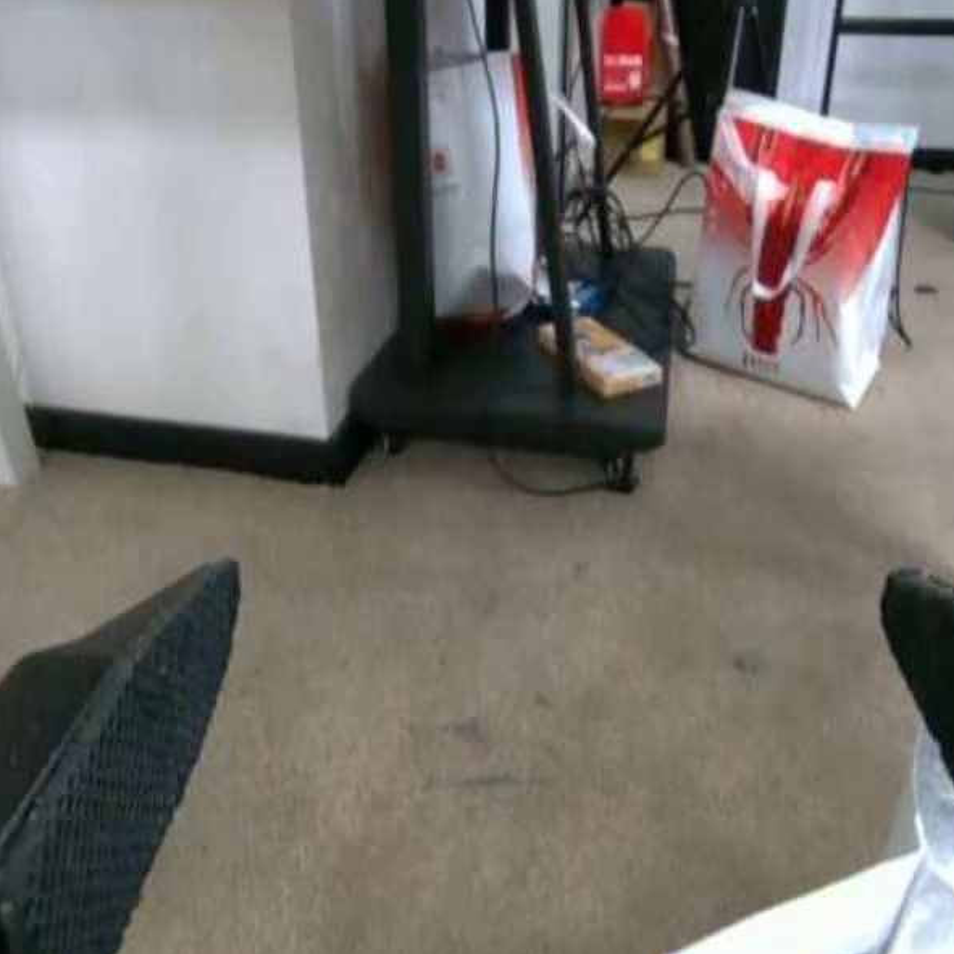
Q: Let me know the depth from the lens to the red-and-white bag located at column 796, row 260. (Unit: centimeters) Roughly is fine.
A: Around 115cm.
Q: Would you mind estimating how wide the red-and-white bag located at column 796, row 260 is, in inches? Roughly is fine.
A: Around 11in.
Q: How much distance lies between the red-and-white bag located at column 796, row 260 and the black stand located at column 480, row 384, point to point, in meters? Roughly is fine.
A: Around 0.50m.
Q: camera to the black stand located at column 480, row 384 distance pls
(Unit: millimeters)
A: Around 1064mm.
